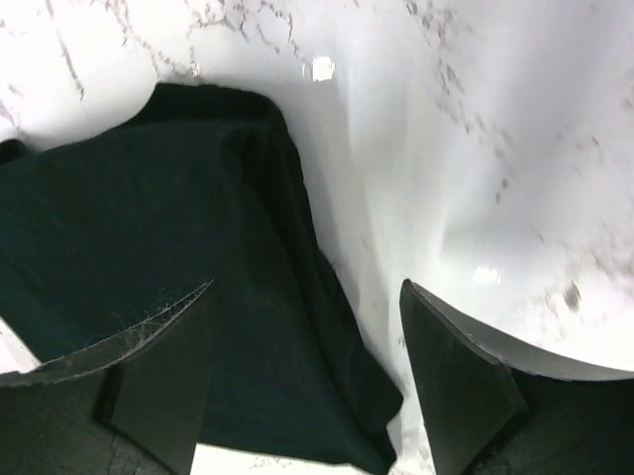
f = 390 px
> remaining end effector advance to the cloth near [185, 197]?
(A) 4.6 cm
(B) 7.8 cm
A
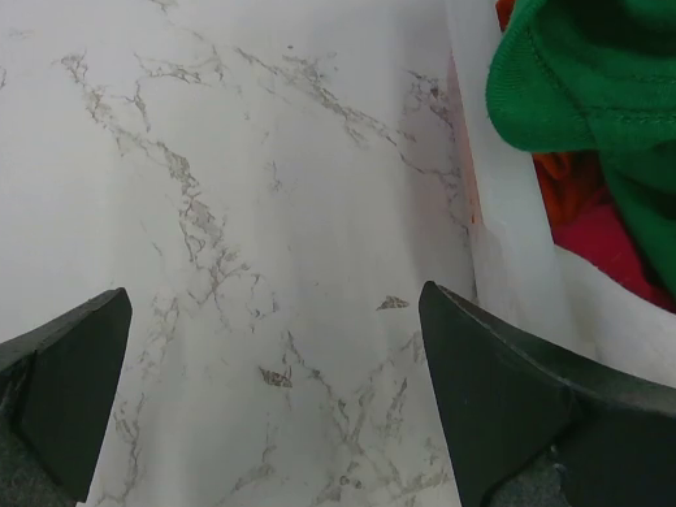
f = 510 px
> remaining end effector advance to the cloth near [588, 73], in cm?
1.6 cm.
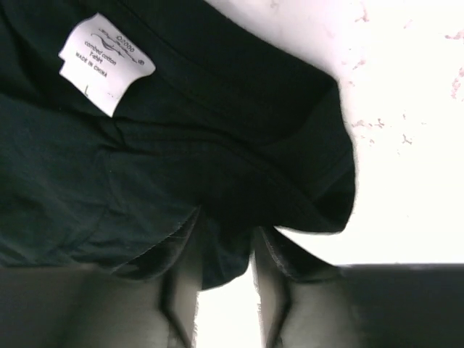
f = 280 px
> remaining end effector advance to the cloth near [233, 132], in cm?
0.9 cm.
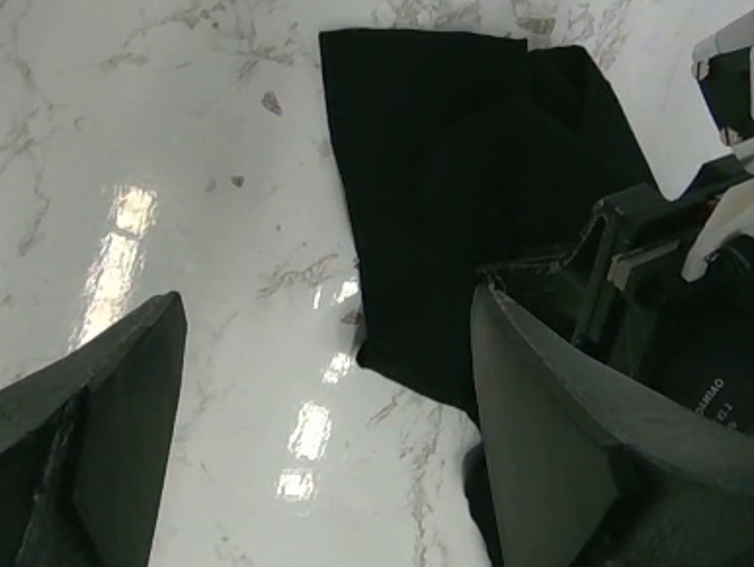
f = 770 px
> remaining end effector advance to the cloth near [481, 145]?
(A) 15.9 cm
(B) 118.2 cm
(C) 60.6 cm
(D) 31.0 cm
A
